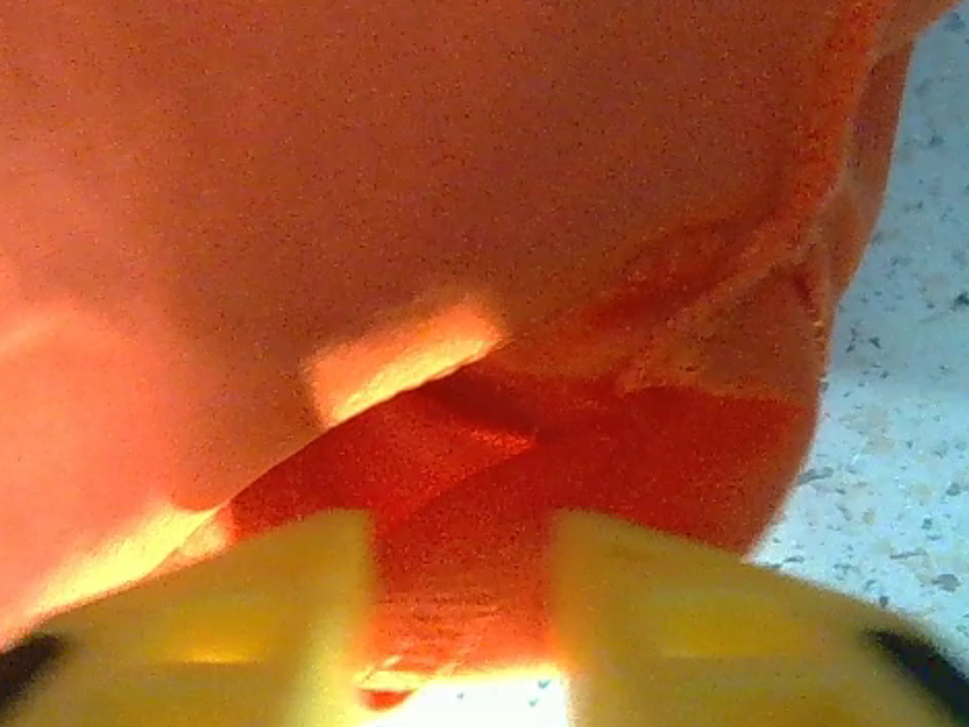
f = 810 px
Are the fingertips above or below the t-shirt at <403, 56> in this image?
below
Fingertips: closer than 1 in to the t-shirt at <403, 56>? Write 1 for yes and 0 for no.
0
